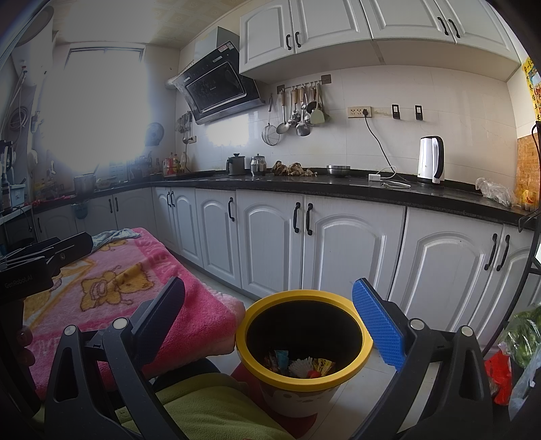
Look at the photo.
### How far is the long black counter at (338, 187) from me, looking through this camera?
Depth: 68.6cm.

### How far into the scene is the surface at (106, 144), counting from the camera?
Depth: 166.3cm.

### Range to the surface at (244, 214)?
104.0cm from the camera.

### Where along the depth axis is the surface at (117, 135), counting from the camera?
Close to 174.1cm.

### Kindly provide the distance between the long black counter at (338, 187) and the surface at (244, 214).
Close to 51.4cm.

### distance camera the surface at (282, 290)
Estimated at 99.8cm.

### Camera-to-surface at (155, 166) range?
Roughly 219.3cm from the viewpoint.

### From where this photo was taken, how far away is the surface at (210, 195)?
Its depth is about 119.3cm.

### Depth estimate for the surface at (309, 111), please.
The surface at (309, 111) sits about 118.8cm away.

